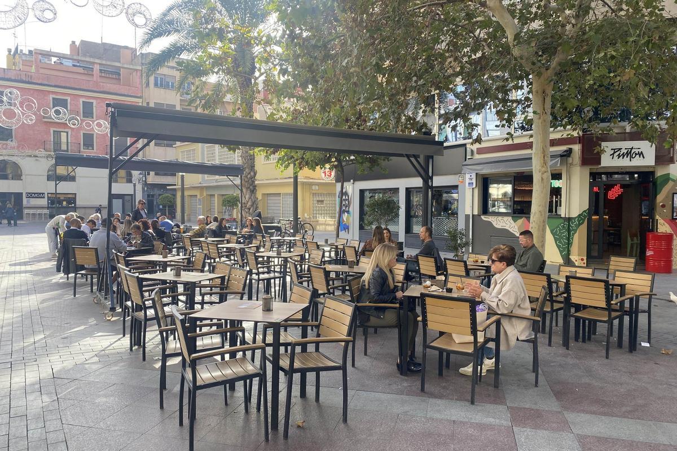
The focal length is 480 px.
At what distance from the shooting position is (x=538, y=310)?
5.04 meters

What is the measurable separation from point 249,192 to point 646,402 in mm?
15765

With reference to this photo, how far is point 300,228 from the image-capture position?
26.2m

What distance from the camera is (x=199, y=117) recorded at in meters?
7.80

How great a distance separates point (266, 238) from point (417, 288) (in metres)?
7.50

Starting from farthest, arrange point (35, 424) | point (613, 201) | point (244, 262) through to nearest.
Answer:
point (613, 201) → point (244, 262) → point (35, 424)

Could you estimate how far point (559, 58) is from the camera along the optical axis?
8195mm

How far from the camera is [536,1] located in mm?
9742

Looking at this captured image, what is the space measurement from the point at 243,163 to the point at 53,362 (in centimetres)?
1367

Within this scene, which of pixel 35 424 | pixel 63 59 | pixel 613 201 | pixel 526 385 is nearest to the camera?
pixel 35 424

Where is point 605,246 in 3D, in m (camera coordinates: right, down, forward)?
(8.59, 0.69, 15.57)

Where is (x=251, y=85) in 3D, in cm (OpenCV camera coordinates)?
(-285, -458, 1582)

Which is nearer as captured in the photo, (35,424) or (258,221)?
(35,424)

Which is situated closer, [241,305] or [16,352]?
[241,305]

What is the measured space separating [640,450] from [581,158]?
460 inches

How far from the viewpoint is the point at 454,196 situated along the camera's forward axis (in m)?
17.9

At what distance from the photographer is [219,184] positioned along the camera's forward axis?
138 feet

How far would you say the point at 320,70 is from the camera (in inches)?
340

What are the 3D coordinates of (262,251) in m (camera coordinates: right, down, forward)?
(-1.73, 0.59, 11.02)

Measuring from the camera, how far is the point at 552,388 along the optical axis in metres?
4.72

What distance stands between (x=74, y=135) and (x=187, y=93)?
30.3m

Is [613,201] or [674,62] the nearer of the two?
[674,62]

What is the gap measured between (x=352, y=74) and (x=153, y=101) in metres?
44.9
